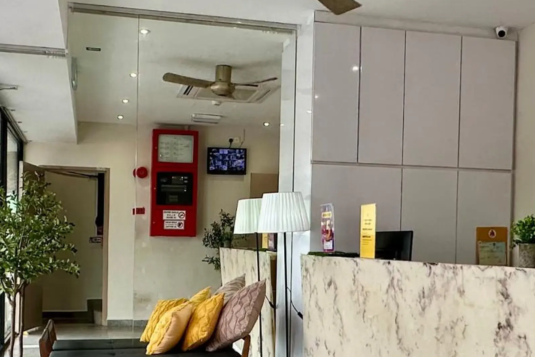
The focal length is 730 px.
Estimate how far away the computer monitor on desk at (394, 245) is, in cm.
467.2
